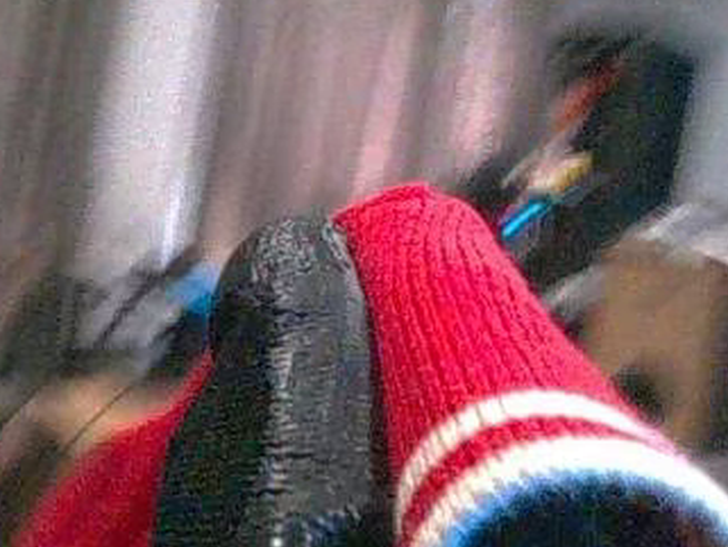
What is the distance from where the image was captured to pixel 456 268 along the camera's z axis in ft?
0.262

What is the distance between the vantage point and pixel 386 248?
8.5cm

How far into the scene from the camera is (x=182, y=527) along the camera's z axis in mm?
61

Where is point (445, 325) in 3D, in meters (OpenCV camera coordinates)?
(0.006, 0.004, 0.073)

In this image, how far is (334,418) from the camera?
0.211 ft

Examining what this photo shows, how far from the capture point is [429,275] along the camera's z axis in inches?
3.12

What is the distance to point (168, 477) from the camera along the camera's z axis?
0.212 feet

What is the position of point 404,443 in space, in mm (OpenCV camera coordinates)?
(3, 12, 66)

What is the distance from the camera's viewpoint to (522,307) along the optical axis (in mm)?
76

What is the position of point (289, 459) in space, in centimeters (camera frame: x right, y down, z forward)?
(-0.5, 1.2, 6.1)

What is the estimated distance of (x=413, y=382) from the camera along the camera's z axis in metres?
0.069

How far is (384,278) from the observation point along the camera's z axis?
8.1 centimetres
